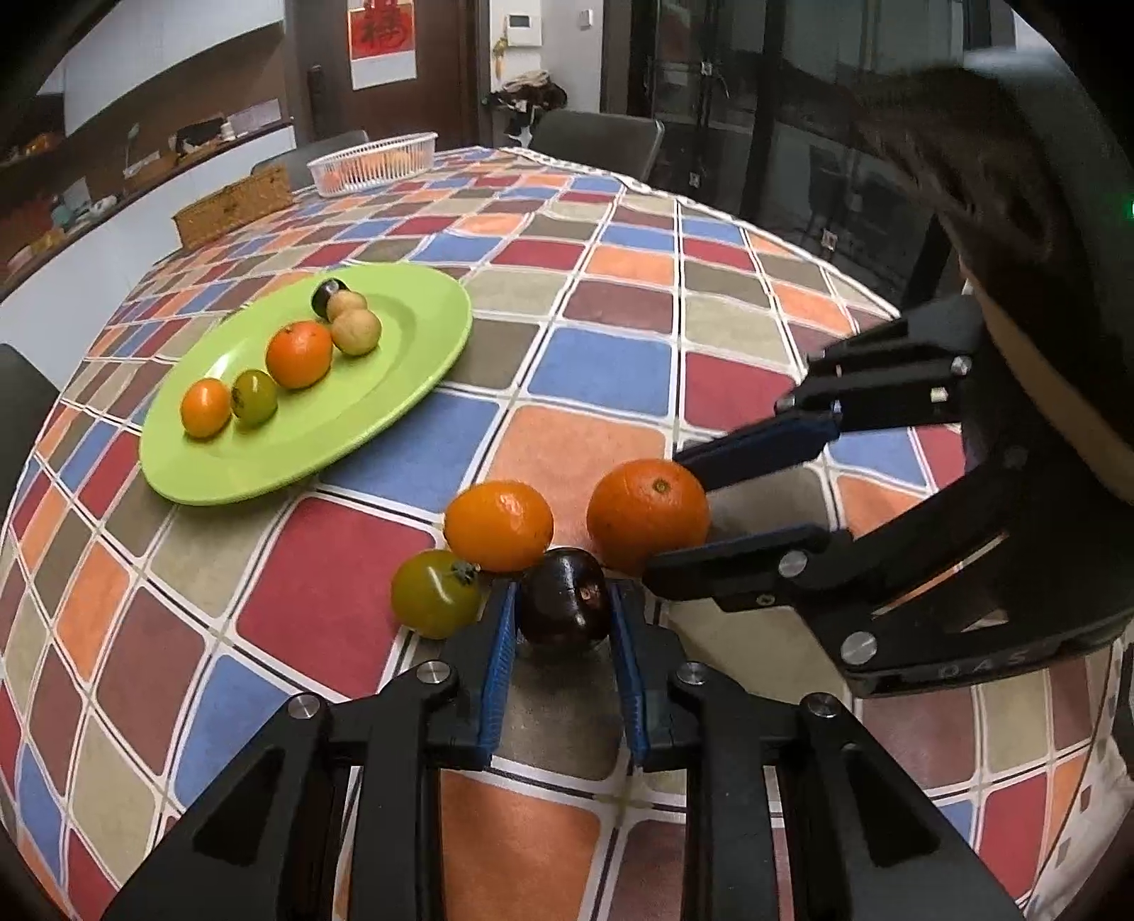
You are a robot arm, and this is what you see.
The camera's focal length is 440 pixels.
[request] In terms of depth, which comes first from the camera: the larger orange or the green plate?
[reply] The larger orange.
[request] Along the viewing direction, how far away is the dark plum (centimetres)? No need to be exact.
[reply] About 11 cm.
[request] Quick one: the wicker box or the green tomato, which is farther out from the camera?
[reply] The wicker box.
